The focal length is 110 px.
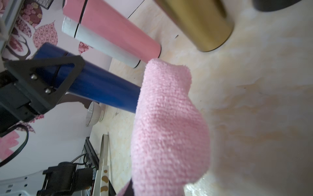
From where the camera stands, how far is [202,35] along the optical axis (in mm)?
172

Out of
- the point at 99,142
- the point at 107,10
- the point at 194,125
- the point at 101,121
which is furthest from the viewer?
the point at 101,121

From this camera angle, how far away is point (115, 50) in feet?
1.132

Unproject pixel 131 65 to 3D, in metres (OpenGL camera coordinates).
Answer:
(-0.076, 0.097, -0.398)

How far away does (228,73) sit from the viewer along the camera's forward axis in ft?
0.555

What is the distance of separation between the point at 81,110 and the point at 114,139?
0.395 meters

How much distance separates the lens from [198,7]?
139mm

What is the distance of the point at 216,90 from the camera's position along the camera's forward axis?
17.6cm

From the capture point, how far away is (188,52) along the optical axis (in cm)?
24.1

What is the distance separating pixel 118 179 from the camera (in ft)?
1.039

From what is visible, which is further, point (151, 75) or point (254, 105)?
point (254, 105)

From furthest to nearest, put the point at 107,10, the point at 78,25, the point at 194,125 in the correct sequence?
the point at 78,25 → the point at 107,10 → the point at 194,125

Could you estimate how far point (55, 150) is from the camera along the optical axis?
1.950 feet

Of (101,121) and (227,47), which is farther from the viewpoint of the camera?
(101,121)

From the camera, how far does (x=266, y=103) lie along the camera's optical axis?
5.10 inches

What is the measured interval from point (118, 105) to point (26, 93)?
13.6cm

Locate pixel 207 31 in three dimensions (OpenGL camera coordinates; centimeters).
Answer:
(8.3, 8.8, -16.5)

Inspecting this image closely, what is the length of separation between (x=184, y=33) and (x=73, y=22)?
277 mm

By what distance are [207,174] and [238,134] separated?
2.70 inches

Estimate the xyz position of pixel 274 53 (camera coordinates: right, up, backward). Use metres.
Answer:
(0.152, 0.047, -0.136)

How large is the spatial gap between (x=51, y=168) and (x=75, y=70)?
357 mm

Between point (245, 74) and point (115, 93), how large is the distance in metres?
0.219

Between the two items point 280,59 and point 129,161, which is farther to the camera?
point 129,161
